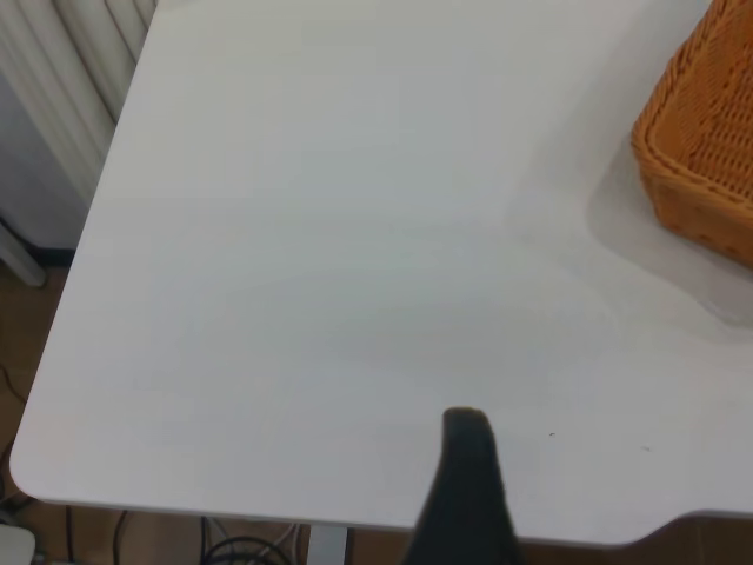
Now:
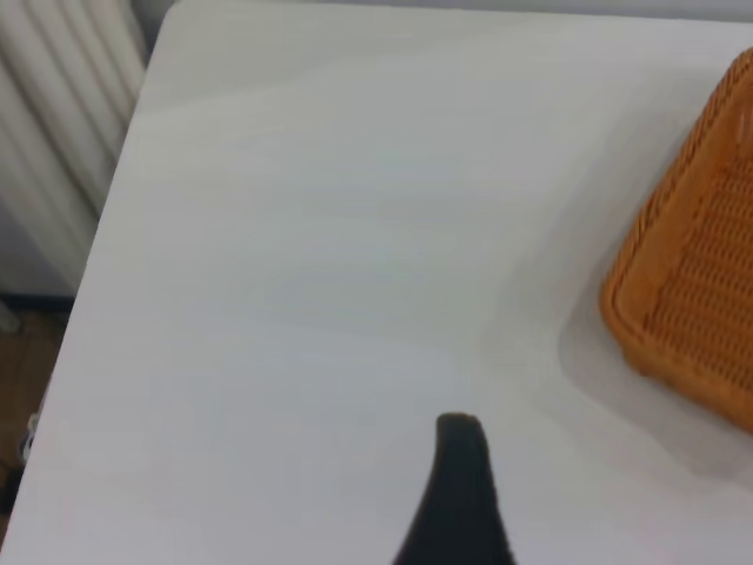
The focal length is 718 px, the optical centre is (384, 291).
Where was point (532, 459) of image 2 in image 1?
[563, 318]
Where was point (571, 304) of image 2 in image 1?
[601, 173]
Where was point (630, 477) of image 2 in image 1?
[664, 332]
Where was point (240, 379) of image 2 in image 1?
[267, 250]
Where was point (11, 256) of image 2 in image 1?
[36, 199]
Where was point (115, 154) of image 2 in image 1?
[137, 55]
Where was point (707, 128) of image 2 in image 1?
out of view
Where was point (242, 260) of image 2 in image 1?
[267, 141]
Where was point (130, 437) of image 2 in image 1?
[159, 304]
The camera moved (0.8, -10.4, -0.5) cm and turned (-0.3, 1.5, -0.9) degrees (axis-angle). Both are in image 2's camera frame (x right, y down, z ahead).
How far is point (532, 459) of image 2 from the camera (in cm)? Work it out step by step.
Match in image 1: (563, 318)
Lens distortion: small
With the camera's turn undone = (563, 318) rotated by (0.3, -1.5, 0.9) degrees = (543, 317)
Shift in y = 317 - 459 = -142 px
Pixels from centre = 317 - 291 = 26 px
Depth = (focal length · move down - pixels from centre · move ahead) / shift = (718 · (-10.4) - 26 · (-0.5)) / (-142) = (-7467.2 - (-13)) / (-142) = -7454.2 / (-142) = 52.5 cm
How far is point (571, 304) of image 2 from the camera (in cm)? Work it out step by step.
Match in image 1: (601, 173)
Lens distortion: small
With the camera's turn undone = (601, 173) rotated by (0.3, -1.5, 0.9) degrees = (583, 173)
Shift in y = 173 - 304 = -131 px
Pixels from centre = 173 - 291 = -118 px
Depth = (focal length · move down - pixels from centre · move ahead) / shift = (718 · (-10.4) - (-118) · (-0.5)) / (-131) = (-7467.2 - 59) / (-131) = -7526.2 / (-131) = 57.5 cm
